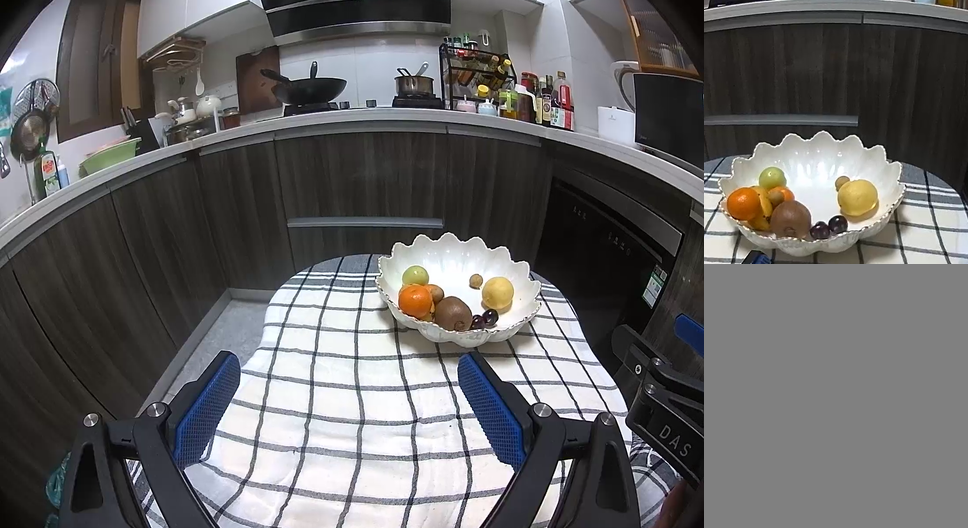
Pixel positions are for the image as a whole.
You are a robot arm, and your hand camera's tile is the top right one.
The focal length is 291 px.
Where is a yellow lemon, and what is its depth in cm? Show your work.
Location: (858, 199)
Edges: (839, 204), (876, 190)
Apparent size = √((876 - 839)² + (204 - 190)²) = 40 px
Physical size ≈ 6.0 cm
Distance from the camera = focal length · physical size / apparent size = 291 · 6.0 / 40 = 43.6 cm
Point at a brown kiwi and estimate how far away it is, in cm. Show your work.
Location: (791, 218)
Edges: (770, 217), (811, 220)
Apparent size = √((811 - 770)² + (220 - 217)²) = 41 px
Physical size ≈ 5.6 cm
Distance from the camera = focal length · physical size / apparent size = 291 · 5.6 / 41 = 39.7 cm
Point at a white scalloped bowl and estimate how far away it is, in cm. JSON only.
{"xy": [813, 170], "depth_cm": 53.5}
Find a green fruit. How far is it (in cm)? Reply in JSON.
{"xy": [771, 177], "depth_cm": 45.7}
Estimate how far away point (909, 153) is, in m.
1.031
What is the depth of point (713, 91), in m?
0.890
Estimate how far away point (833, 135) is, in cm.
99.0
